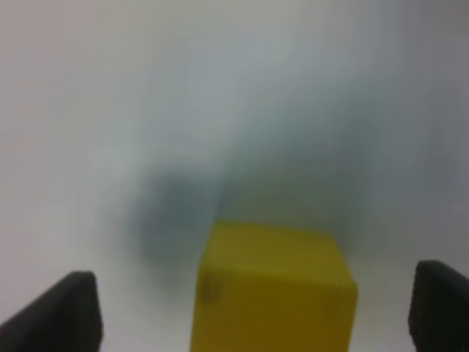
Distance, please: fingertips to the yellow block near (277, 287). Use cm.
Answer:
1.3
